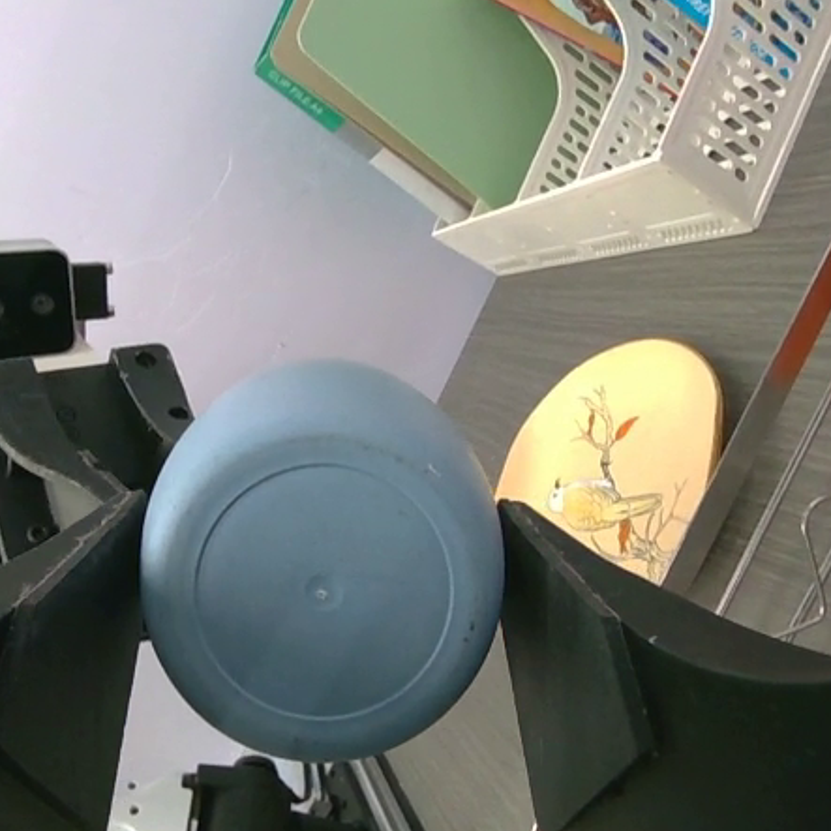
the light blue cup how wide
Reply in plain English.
Roughly 5.5 cm.
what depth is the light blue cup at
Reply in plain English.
Estimated at 10.9 cm.
